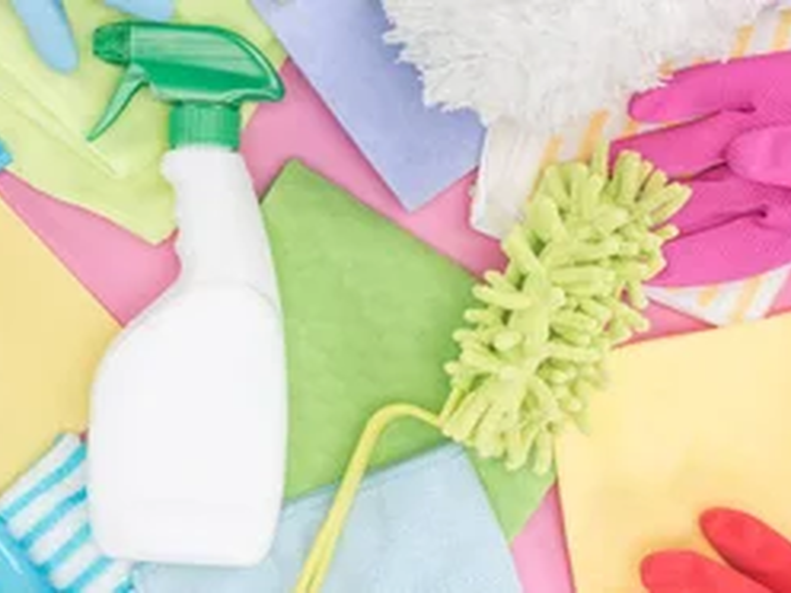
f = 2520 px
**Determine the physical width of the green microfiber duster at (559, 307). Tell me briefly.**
Looks like 0.07 metres.

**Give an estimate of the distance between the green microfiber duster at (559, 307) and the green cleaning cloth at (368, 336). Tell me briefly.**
Roughly 0.11 metres in a straight line.

